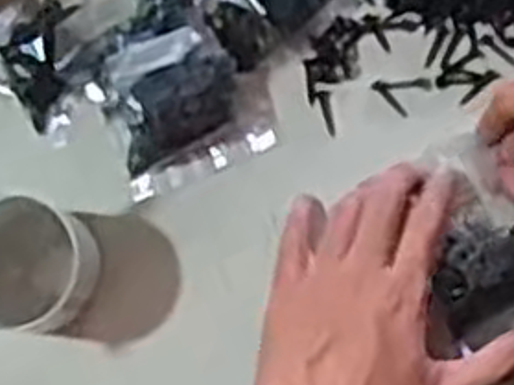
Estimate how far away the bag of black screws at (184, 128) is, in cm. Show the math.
Edge pixels: (124, 128), (266, 76)
Physical span ≈ 7.6 cm
Span in pixels = √((266 − 124)² + (128 − 76)²) = 151 px
Focal length ≈ 1220 px
Depth = focal length × physical span / span in pixels = 1220 × 7.6 / 151 = 61.4 cm
